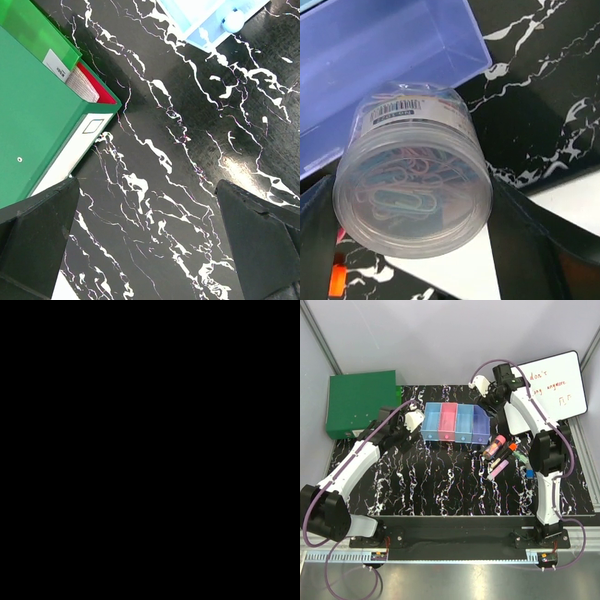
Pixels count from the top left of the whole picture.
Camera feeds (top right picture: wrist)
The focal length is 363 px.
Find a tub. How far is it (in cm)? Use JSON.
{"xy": [412, 178], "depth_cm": 13.5}
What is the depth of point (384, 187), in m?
0.135
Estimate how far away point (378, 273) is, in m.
0.321
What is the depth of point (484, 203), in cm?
13.7
